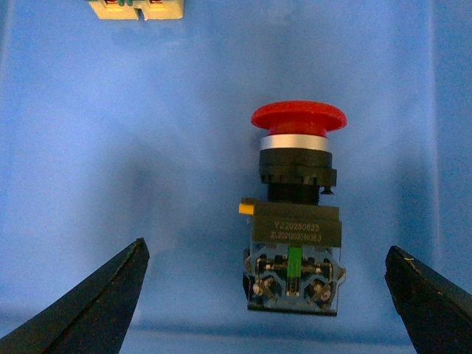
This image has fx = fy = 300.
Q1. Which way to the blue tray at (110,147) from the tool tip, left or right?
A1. left

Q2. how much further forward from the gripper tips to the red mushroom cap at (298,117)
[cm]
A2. about 2.4 cm

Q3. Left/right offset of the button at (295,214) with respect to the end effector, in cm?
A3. right 1.2 cm

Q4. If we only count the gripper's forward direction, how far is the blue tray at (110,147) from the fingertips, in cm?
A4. about 5.1 cm

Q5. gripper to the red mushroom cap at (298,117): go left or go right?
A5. right

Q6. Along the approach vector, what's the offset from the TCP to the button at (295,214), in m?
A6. about 0.005 m

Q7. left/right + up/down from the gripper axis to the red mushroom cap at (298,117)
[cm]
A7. right 1.3 cm and up 3.7 cm

